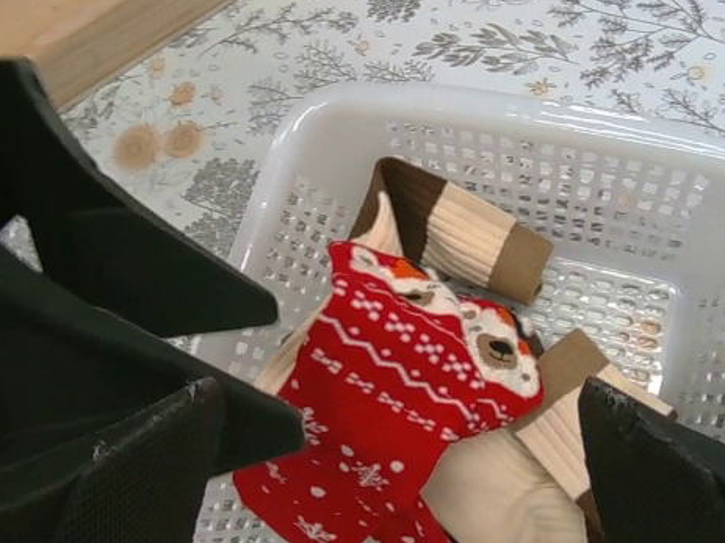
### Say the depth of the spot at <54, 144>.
20.9 centimeters

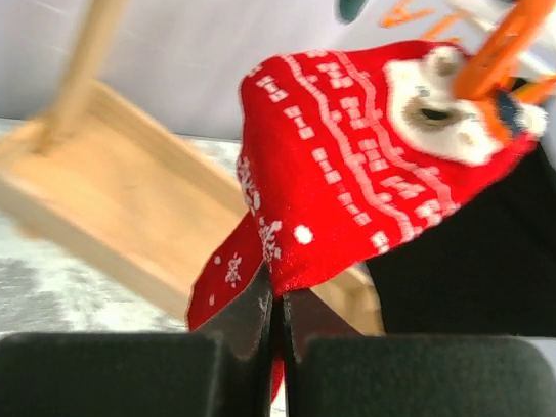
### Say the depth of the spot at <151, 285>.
47.7 centimeters

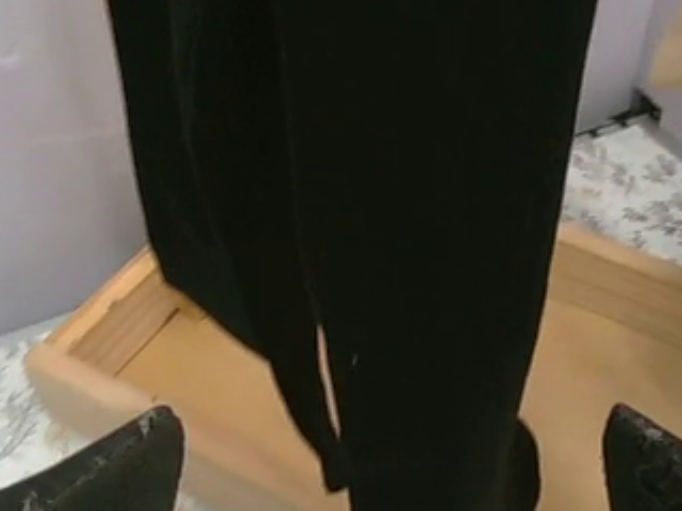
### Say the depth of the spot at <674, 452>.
11.6 centimeters

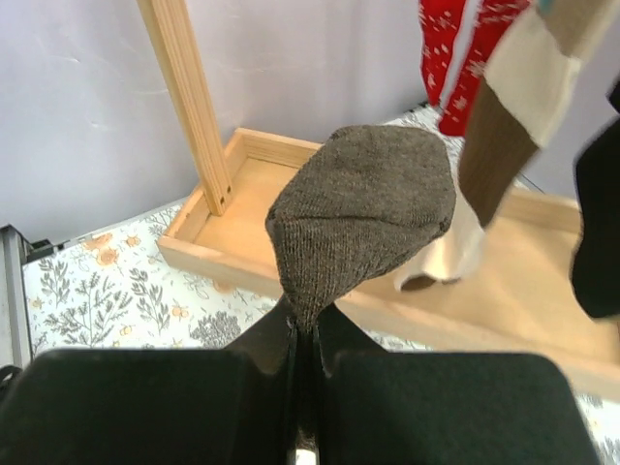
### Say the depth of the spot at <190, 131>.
42.5 centimeters

